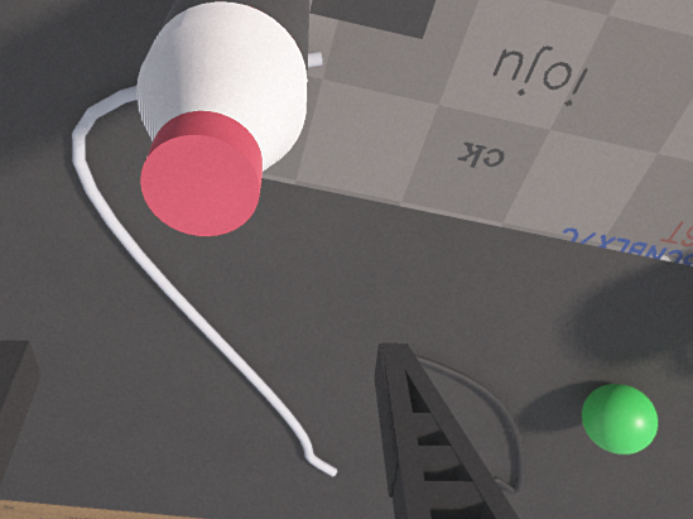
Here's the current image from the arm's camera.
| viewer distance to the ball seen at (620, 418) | 16.1 in |
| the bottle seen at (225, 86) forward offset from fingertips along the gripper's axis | 3.1 in |
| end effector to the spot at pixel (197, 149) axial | 2.1 in |
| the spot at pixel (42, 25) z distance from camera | 12.2 in |
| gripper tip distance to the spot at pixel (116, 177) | 9.6 in |
